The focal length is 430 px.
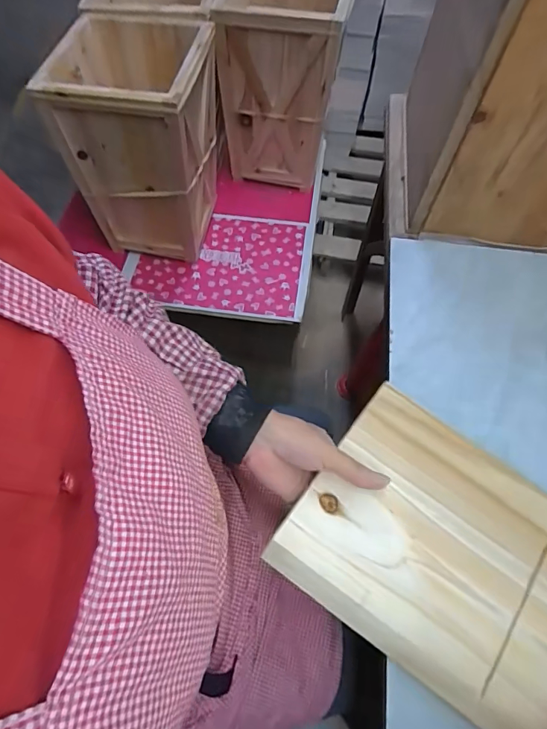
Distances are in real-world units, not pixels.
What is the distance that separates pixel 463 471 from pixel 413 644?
0.165 meters

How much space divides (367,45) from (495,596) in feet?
5.718

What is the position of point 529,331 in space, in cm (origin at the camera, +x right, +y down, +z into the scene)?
(32.7, -4.3, 58.1)

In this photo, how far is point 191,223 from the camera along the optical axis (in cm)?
86.5

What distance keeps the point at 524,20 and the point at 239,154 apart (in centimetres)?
72.0

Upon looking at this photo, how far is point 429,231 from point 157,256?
578 millimetres

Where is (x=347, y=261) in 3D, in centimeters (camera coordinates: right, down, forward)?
(24.2, -34.4, 145.7)

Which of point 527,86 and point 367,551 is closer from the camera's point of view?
point 367,551

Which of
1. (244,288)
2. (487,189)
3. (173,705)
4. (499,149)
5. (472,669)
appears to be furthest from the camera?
(244,288)

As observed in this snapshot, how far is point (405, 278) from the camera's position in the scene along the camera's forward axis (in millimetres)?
600

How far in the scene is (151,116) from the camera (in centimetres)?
65.4

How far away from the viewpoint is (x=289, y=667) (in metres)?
0.510

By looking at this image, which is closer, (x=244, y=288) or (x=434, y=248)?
(x=434, y=248)

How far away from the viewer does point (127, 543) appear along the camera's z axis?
0.197m

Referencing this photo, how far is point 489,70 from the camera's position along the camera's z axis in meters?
0.461

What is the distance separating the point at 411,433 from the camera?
46.9 cm

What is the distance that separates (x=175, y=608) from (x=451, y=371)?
0.443 meters

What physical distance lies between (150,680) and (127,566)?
56 millimetres

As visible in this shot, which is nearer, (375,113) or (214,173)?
(214,173)

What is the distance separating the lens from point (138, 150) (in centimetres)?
72.6

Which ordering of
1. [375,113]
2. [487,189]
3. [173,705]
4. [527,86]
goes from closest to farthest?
[173,705] < [527,86] < [487,189] < [375,113]

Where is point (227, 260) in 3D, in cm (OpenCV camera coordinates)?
(-10.8, -23.8, 98.3)

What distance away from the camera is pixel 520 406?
1.766 feet
